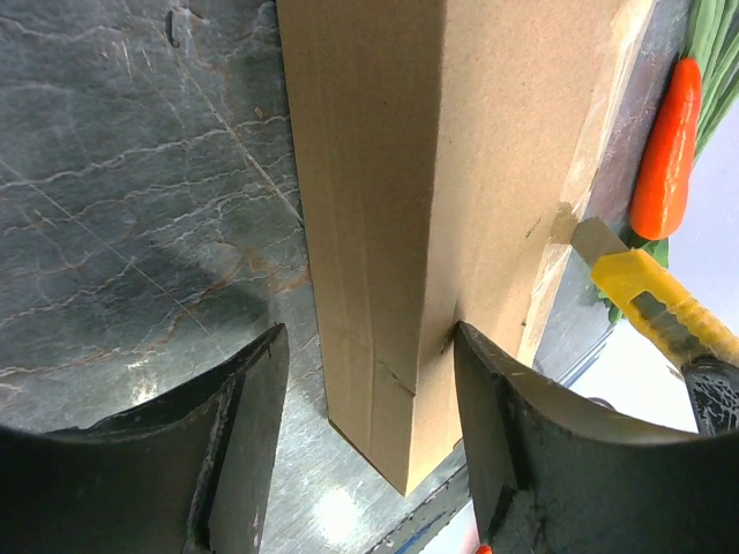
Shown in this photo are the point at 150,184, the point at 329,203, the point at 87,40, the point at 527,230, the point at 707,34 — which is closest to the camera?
the point at 87,40

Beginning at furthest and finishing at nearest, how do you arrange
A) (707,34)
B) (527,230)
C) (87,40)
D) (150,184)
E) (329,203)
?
(707,34)
(527,230)
(329,203)
(150,184)
(87,40)

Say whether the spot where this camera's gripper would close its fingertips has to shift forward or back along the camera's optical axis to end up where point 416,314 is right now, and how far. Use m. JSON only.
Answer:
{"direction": "back", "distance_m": 0.029}

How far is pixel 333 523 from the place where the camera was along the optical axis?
28.2cm

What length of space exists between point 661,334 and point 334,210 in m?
0.120

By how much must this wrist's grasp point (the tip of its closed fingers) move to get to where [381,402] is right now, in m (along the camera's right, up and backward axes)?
(0.004, -0.025, -0.012)

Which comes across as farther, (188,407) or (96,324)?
(96,324)

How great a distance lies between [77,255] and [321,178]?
0.196 feet

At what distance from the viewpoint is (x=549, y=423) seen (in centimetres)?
7.0

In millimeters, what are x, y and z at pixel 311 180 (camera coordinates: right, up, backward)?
(-18, 27, -126)

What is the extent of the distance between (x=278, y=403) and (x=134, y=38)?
0.312 feet

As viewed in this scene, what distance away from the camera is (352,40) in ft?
0.294

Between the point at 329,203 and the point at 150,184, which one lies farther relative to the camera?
the point at 329,203

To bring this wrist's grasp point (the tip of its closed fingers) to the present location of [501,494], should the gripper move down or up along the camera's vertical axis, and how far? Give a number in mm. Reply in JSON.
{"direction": "down", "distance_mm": 25}

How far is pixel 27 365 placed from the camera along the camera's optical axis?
0.334ft

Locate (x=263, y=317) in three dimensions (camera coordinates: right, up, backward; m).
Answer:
(-0.037, -0.013, -0.149)

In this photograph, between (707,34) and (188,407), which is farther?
(707,34)

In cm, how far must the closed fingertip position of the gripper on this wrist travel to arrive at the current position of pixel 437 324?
2.8

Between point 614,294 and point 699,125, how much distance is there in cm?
36.0

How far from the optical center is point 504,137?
0.107 meters

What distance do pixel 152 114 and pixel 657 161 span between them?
0.390 meters

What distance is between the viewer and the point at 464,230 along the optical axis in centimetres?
11.5

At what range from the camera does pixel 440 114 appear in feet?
0.280

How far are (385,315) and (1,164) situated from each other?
0.302 feet

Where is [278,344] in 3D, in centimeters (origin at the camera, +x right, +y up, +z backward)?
(-2.8, -1.9, -13.1)

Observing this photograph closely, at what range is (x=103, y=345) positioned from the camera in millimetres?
113

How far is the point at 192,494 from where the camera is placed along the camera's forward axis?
0.230ft
